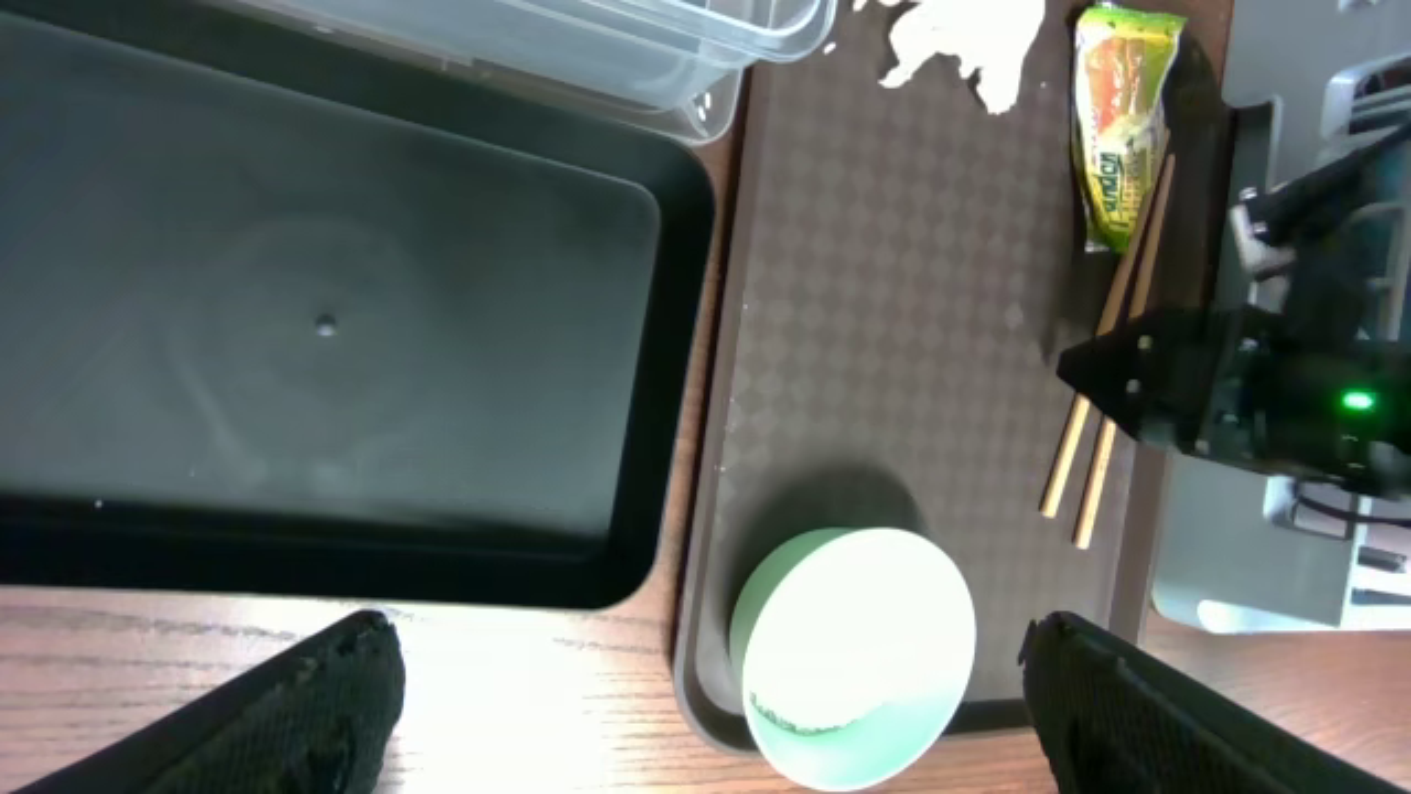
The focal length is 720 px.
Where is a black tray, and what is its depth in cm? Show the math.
Pixel: (356, 261)
Edge pixels: (336, 594), (359, 52)
Span in pixels = sqrt((359 - 336)^2 + (594 - 52)^2) = 542 px
Real span: about 19.3 cm
Distance from the camera = focal length * real span / span in pixels = 720 * 19.3 / 542 = 25.6 cm
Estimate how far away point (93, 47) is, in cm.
24.1
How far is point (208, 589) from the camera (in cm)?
23.8
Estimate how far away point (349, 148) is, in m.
0.270
